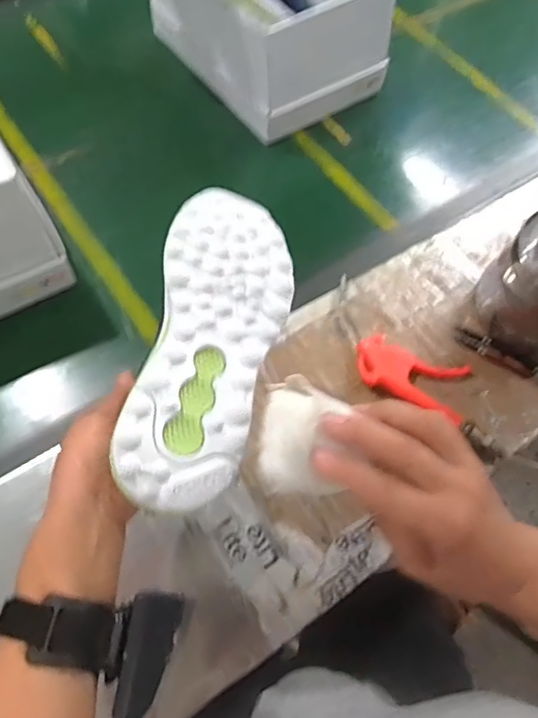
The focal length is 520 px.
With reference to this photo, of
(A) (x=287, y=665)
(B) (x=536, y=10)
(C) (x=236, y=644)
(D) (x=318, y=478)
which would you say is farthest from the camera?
(B) (x=536, y=10)

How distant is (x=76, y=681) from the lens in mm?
293

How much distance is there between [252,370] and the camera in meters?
0.359

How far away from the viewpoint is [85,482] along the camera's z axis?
328 mm

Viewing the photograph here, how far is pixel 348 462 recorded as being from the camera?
27.9 centimetres

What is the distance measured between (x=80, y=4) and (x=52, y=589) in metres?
1.323

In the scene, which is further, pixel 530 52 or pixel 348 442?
pixel 530 52

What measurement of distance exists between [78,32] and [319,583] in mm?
1329

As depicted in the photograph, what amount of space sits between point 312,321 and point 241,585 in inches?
11.45

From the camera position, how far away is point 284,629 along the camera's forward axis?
1.523ft

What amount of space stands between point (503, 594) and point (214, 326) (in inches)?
9.48

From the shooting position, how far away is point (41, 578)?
30.6 centimetres

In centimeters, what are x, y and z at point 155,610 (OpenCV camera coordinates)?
(-7.2, 15.9, 32.8)

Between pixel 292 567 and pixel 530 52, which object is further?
pixel 530 52

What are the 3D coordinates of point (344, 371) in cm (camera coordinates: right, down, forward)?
(8.5, 1.4, 58.1)

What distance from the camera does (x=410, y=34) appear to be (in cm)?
98.7

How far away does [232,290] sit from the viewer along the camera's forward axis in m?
0.376

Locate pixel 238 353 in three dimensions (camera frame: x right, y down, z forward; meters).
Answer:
(-0.021, -0.004, 0.360)

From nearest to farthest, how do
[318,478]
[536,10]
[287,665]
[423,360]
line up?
[318,478] → [287,665] → [423,360] → [536,10]

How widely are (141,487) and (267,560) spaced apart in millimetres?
222

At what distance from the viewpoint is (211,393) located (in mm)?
346

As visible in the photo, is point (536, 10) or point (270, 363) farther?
point (536, 10)

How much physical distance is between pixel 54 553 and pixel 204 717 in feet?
0.836
